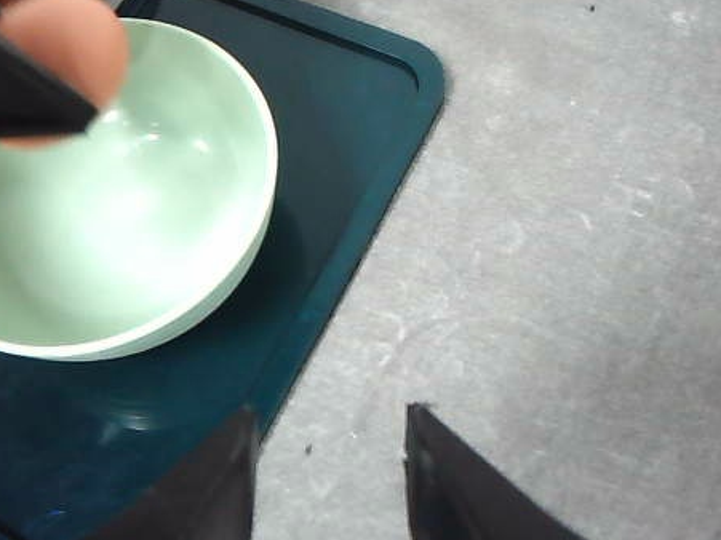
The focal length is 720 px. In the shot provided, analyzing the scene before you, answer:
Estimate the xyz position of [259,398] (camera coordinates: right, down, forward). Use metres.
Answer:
(-0.038, 0.048, 0.271)

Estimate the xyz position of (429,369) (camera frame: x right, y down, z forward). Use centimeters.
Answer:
(2.6, 3.8, 28.0)

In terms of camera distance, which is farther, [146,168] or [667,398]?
[146,168]

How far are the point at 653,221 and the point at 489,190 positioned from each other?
0.066 meters

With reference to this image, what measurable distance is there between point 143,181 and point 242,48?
0.084m

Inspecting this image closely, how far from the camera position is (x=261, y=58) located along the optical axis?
1.105ft

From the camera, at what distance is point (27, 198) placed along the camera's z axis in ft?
0.962

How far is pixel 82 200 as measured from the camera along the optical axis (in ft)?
0.988

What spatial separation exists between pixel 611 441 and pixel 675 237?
89 mm

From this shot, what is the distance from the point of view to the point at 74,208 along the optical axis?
0.299 metres

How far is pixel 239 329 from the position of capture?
0.935 ft

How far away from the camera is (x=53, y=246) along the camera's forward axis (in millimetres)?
292

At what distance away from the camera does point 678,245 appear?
29.7cm

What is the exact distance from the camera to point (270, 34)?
0.342 metres

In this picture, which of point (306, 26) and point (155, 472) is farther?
point (306, 26)

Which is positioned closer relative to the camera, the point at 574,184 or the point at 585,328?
the point at 585,328

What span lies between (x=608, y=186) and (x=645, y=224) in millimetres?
22

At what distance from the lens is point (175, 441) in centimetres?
26.9

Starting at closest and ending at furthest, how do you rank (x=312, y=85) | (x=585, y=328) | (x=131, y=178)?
(x=585, y=328), (x=131, y=178), (x=312, y=85)

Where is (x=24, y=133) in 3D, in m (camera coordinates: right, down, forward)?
(-0.099, -0.041, 0.210)

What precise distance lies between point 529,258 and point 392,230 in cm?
5.7

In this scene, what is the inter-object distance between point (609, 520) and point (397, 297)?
0.109 m

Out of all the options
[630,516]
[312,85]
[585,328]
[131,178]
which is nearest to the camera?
[630,516]
